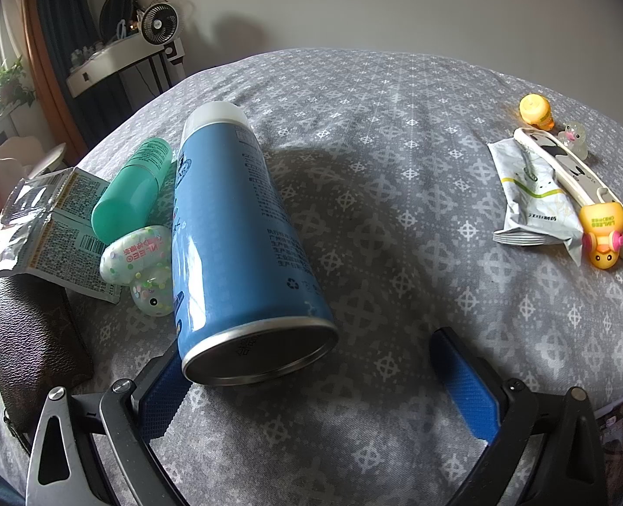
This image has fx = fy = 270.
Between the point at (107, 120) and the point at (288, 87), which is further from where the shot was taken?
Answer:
the point at (107, 120)
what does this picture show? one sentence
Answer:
A gripper with blue-padded jaws is open over a table with a gray patterned cloth, where a blue can lies among small packets, a teal bottle and little toys.
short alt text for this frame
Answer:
Blue can between open gripper jaws
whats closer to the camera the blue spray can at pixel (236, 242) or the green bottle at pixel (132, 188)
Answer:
the blue spray can
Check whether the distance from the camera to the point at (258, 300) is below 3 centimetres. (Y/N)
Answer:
N
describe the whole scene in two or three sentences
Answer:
A table covered in a gray patterned cloth has a large blue can with a white cap lying near the middle, with a teal bottle, a silver packet, a green patterned item and a dark brown pouch to its left. On the right are a white packet, a long white item with a dark design and some small yellow figures. Open gripper jaws come in from the bottom, and a fan on a white stand and dark curtains are in the background.
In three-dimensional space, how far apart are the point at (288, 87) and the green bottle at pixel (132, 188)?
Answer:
~23.9 centimetres
